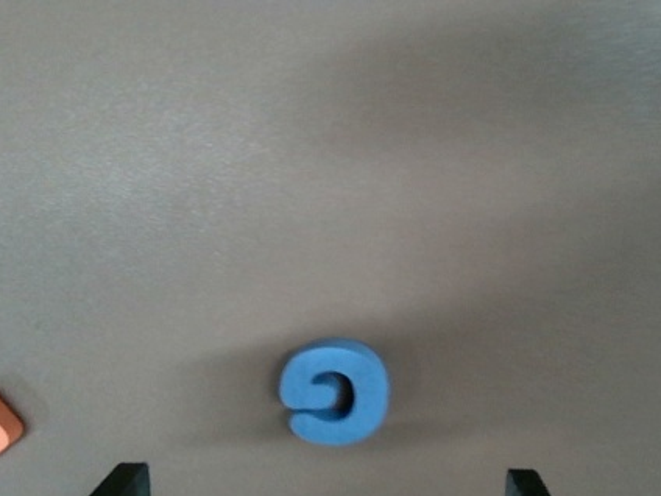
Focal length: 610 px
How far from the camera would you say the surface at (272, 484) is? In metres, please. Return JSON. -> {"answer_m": 0.194}
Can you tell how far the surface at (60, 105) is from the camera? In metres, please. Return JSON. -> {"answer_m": 0.177}
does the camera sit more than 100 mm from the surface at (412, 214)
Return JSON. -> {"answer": true}
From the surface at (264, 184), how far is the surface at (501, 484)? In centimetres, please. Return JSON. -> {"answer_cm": 11.9}
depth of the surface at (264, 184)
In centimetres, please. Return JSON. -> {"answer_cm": 17.5}
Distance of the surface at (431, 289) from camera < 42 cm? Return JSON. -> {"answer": true}
